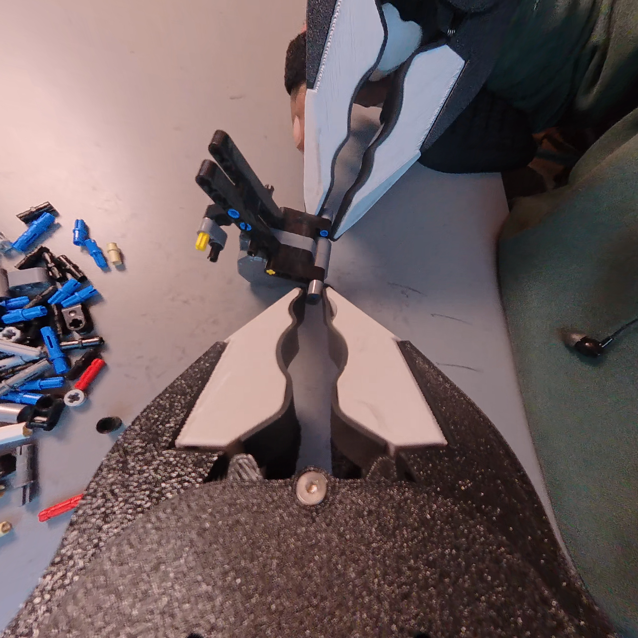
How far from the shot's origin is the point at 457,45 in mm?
126

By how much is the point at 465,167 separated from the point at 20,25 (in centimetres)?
34.9

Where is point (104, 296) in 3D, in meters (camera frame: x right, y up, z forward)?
(-0.117, 0.012, 0.145)

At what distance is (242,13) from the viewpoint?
240 mm

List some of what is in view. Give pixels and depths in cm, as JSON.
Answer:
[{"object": "table", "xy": [138, 103], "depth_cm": 18.4}, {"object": "grey rod", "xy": [322, 255], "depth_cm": 14.8}]

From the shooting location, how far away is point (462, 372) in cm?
19.9

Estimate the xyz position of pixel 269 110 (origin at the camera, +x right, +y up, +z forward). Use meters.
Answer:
(-0.040, 0.169, 0.217)

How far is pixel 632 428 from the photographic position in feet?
0.531

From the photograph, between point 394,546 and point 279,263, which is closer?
point 394,546

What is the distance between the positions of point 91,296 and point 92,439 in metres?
0.073

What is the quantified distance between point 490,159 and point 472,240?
0.092 metres

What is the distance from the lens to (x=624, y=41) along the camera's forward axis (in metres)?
0.224

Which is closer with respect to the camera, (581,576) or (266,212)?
(266,212)

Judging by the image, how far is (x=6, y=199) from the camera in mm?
145

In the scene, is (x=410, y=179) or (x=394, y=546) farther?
(x=410, y=179)

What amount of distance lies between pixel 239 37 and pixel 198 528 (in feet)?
1.106

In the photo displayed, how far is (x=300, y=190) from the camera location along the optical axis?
20.3cm

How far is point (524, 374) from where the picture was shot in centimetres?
20.5
